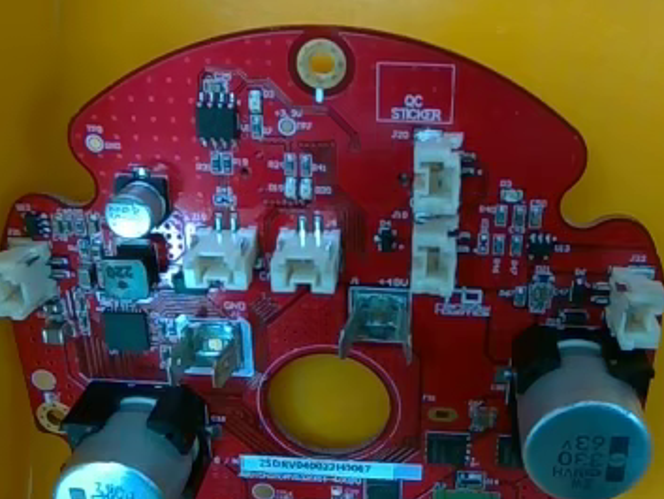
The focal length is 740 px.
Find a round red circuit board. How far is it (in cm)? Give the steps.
Position in the image: (347, 198)
Opposite edges: (4, 230), (645, 394)
Size in pixels = sqrt((645 - 4)**2 + (394 - 230)**2) = 662 px
Real size ~ 8.8 cm
Depth = focal length * real size / size in pixels = 740 * 8.8 / 662 = 9.8 cm
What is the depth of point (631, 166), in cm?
10.5
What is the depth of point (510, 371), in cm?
10.5
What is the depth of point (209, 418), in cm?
11.1
